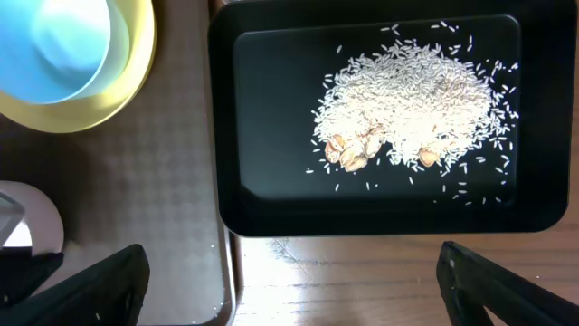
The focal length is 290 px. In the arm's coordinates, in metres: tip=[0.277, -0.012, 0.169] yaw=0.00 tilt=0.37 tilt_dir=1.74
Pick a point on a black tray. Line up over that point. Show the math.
Black tray: at (276, 39)
Where the gripper would land: (300, 187)
Gap right in the image ≈ -0.023 m
Gap up in the image ≈ 0.134 m
Image right, in the arm's axes = (cos(yaw), sin(yaw)) = (cos(0.00), sin(0.00)) = (1.000, 0.000)
Image up, in the arm's axes = (-sin(yaw), cos(yaw)) = (0.000, 1.000)
Move = gap right · image right + gap up · image up = -0.023 · (1.000, 0.000) + 0.134 · (0.000, 1.000) = (-0.023, 0.134) m
Goal = tip + move = (0.277, -0.012) + (-0.023, 0.134) = (0.254, 0.122) m
Distance to move = √((-0.023)² + 0.134²) = 0.136 m
Lined up before moving (within 0.02 m)? 0.136 ≥ 0.02, so no
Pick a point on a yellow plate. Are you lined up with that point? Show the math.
Yellow plate: at (71, 116)
Where the gripper would land: (300, 187)
Gap right in the image ≈ -0.214 m
Gap up in the image ≈ 0.064 m
Image right, in the arm's axes = (cos(yaw), sin(yaw)) = (cos(0.00), sin(0.00)) = (1.000, 0.000)
Image up, in the arm's axes = (-sin(yaw), cos(yaw)) = (0.000, 1.000)
Move = gap right · image right + gap up · image up = -0.214 · (1.000, 0.000) + 0.064 · (0.000, 1.000) = (-0.214, 0.064) m
Goal = tip + move = (0.277, -0.012) + (-0.214, 0.064) = (0.063, 0.052) m
Distance to move = √((-0.214)² + 0.064²) = 0.223 m
Lined up (within 0.02 m)? 0.223 ≥ 0.02, so no
